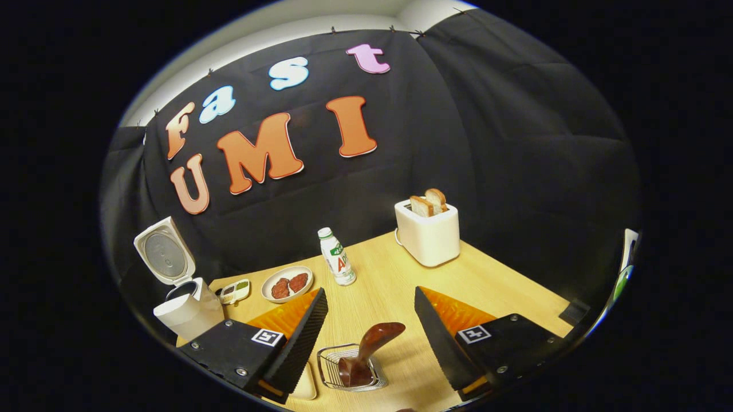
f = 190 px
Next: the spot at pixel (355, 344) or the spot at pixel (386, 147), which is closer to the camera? The spot at pixel (355, 344) sits closer.
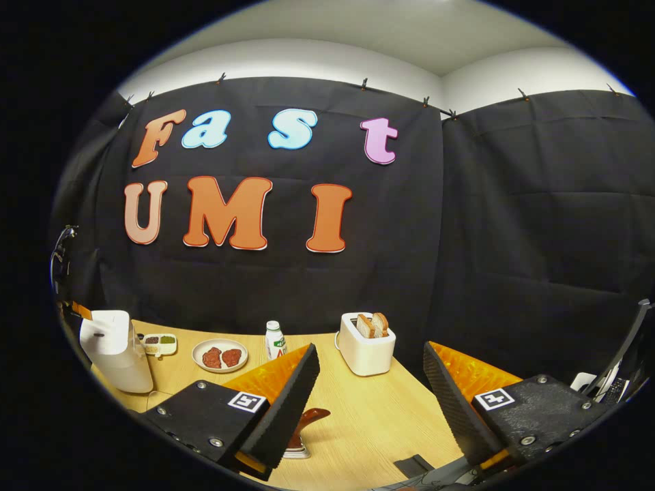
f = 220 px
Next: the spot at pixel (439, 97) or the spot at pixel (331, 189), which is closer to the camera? The spot at pixel (331, 189) sits closer.
